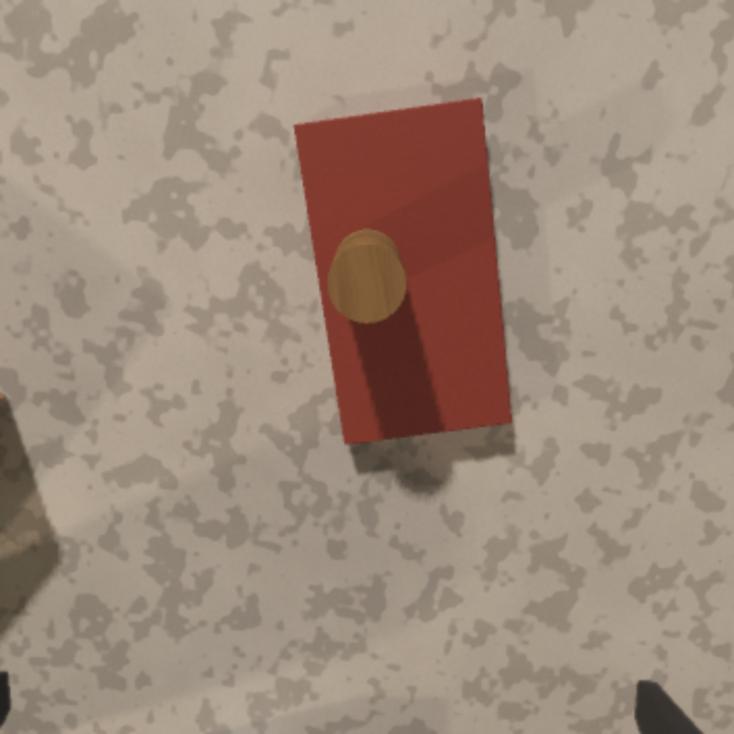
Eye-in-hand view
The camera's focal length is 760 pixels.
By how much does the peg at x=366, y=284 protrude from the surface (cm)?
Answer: 4
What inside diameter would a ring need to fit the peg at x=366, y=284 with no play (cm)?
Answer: 2
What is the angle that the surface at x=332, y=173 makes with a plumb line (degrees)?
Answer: 90
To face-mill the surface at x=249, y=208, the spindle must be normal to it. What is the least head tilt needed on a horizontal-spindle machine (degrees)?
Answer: 90
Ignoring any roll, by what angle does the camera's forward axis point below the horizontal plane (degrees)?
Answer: 75
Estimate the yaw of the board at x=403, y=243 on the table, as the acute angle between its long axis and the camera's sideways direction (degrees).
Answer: 82
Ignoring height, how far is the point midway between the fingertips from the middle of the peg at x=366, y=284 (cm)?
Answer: 5
